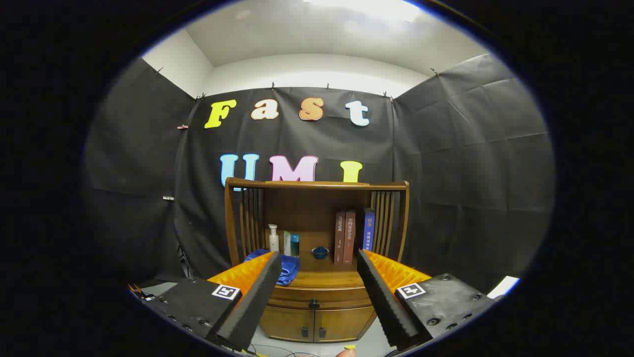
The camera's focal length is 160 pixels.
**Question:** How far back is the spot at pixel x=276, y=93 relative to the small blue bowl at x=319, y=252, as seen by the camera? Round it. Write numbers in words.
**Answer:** Sixty-two centimetres

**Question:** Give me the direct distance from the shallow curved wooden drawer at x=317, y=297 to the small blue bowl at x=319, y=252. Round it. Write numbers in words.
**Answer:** Twenty-six centimetres

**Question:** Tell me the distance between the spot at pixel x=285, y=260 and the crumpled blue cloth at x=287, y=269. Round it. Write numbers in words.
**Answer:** Six centimetres

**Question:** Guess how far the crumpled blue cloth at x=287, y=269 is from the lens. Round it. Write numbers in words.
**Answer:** Forty-six centimetres

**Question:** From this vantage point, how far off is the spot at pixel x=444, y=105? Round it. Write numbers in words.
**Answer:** Seventy-five centimetres

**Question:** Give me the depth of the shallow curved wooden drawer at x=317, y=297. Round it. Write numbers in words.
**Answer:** Thirty-nine centimetres

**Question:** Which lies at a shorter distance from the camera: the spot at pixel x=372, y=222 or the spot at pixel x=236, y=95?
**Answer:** The spot at pixel x=372, y=222

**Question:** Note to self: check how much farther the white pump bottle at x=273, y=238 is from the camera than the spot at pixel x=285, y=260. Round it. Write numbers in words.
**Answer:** Thirteen centimetres

